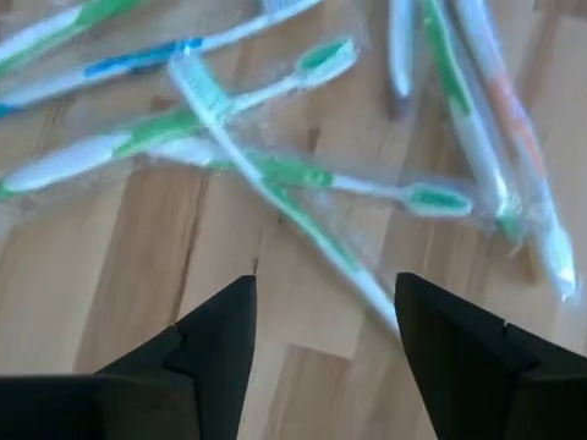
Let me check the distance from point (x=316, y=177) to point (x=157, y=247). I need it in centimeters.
8.4 cm
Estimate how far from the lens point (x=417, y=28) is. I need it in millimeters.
188 mm
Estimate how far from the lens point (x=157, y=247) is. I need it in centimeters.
19.3 cm
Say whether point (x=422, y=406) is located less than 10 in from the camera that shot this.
yes
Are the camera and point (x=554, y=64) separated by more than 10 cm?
yes
